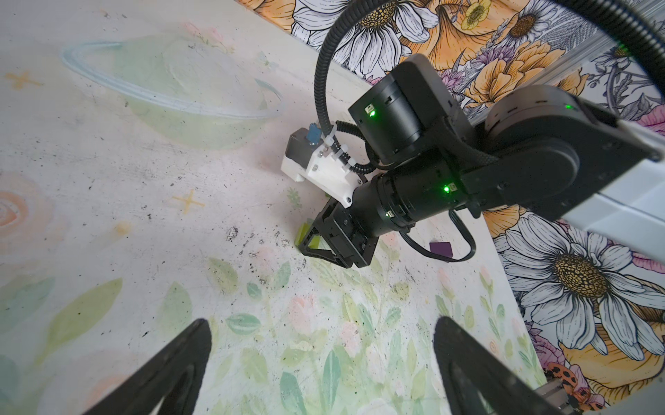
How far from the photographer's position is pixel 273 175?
0.350 metres

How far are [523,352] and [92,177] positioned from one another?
0.828 m

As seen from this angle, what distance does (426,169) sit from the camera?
0.199 metres

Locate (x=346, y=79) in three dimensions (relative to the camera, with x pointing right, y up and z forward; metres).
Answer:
(0.056, 0.286, 0.594)

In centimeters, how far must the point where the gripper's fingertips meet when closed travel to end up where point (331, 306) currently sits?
23.7

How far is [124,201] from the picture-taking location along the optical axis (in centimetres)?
23.7

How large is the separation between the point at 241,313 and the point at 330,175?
170 mm

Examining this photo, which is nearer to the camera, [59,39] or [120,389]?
[120,389]

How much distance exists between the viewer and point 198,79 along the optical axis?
346mm

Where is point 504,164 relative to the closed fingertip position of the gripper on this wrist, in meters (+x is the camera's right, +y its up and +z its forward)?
(0.115, 0.072, 0.054)

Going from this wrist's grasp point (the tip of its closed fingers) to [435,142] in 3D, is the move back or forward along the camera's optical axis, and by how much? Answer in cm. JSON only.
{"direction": "forward", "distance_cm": 8.7}

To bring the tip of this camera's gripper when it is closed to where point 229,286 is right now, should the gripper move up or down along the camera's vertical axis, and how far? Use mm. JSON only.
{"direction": "down", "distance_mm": 39}

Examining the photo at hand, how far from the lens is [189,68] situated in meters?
0.346

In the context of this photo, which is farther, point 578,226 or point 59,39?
point 59,39

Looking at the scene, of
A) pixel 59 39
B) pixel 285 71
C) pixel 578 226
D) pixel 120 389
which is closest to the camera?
pixel 120 389

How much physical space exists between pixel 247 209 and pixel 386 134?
20.1cm

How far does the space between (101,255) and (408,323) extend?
405 millimetres

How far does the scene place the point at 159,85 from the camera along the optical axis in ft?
1.011

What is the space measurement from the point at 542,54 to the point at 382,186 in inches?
31.30

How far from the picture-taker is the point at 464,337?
80 millimetres

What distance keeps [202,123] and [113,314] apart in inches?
8.86

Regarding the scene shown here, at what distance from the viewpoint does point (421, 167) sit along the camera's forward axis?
7.97 inches

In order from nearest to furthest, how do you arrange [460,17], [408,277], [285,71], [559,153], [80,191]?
1. [559,153]
2. [80,191]
3. [408,277]
4. [285,71]
5. [460,17]

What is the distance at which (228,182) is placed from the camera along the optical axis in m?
0.306

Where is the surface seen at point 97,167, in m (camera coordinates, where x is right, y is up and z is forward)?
(-0.229, 0.030, 0.236)

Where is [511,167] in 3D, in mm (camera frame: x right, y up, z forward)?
(118, 19, 147)

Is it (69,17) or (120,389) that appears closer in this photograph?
(120,389)
